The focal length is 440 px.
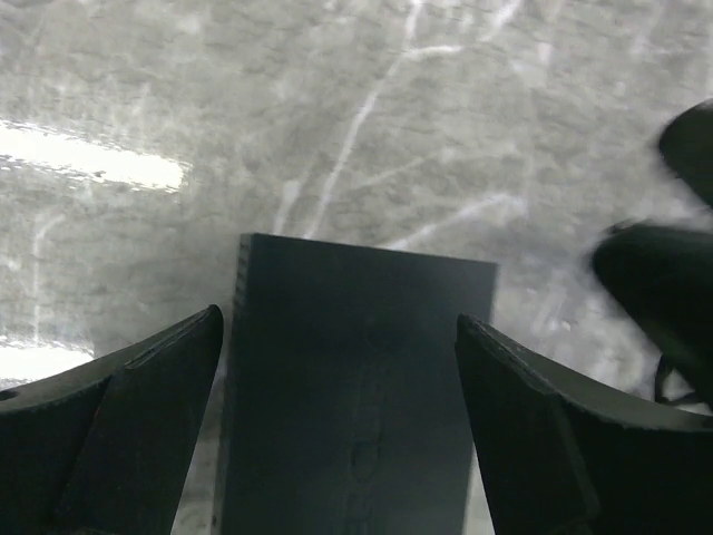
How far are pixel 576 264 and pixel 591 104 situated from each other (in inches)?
3.24

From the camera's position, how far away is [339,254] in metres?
0.149

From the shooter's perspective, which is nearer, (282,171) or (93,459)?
(93,459)

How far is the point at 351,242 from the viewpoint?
0.177 m

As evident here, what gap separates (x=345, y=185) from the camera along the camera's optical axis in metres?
0.175

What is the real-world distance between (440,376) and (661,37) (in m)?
0.225

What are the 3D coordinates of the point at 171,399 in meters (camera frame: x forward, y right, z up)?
(0.110, -0.047, -0.033)

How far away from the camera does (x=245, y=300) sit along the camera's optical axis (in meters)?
0.139

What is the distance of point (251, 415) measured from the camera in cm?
14.2

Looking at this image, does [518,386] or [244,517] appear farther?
[244,517]

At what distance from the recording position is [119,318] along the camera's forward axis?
0.148m

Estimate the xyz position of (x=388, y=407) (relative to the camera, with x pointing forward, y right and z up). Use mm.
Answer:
(161, 12, -51)

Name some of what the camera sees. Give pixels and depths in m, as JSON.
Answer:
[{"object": "box", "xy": [357, 390], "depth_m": 0.156}]

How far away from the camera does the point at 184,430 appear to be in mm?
119

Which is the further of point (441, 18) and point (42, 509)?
point (441, 18)

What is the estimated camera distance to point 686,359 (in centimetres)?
6.6

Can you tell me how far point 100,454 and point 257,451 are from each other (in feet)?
0.230

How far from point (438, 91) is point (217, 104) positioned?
0.092 m
